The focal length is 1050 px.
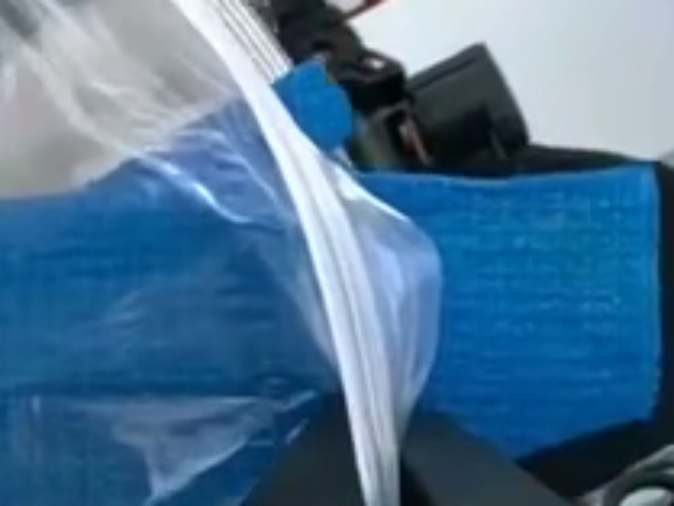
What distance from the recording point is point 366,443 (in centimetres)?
8.7

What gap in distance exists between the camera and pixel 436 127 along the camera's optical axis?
0.678m

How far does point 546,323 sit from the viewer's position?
0.114 meters

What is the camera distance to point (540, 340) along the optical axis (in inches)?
4.48

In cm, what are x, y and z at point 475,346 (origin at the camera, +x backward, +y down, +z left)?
(-11.5, 1.0, -1.5)

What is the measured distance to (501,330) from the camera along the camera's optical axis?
0.115 metres

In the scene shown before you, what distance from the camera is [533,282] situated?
0.114 m

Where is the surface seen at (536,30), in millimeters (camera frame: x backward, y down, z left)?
(-3343, -703, -626)

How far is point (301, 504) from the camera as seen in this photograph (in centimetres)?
7.7

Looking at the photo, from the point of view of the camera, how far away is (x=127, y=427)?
115mm

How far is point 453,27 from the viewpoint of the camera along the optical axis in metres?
3.407
